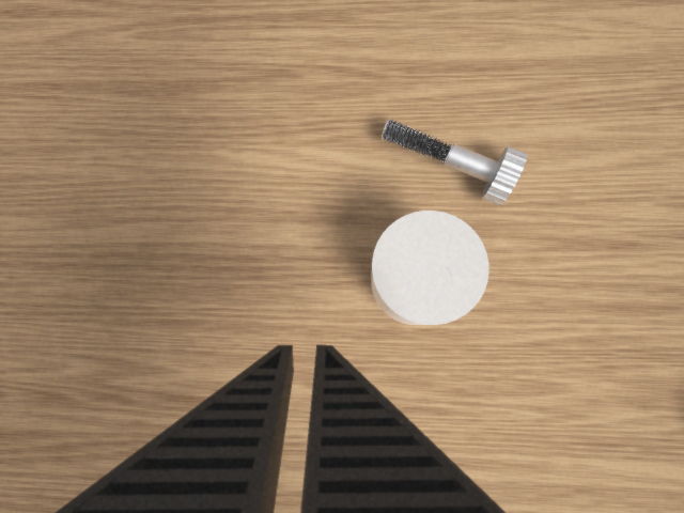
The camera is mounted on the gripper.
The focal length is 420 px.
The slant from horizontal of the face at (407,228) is 0 degrees.
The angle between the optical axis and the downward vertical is 10 degrees.
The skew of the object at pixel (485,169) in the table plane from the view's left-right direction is 25 degrees.
